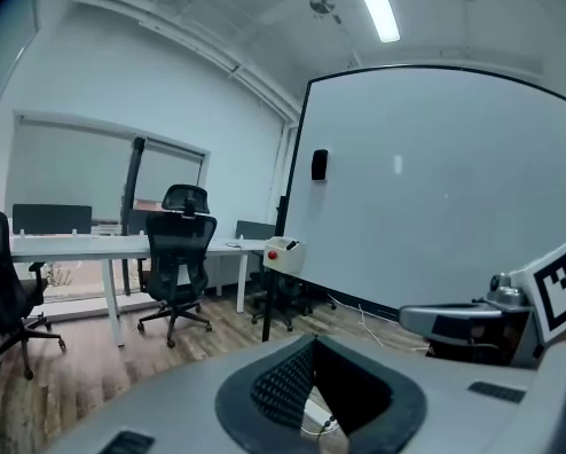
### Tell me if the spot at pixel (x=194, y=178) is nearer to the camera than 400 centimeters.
Yep

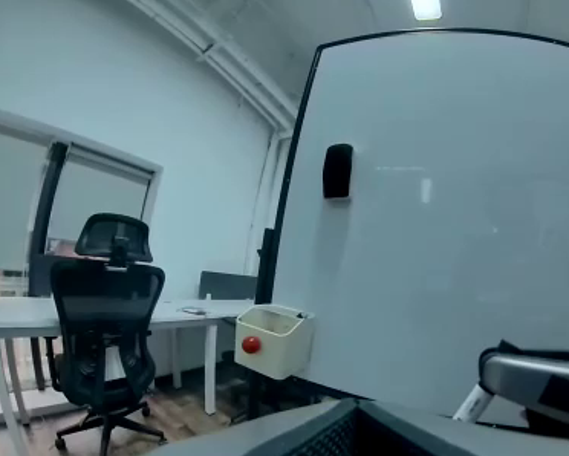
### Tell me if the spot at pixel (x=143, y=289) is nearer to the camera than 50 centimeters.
Nope

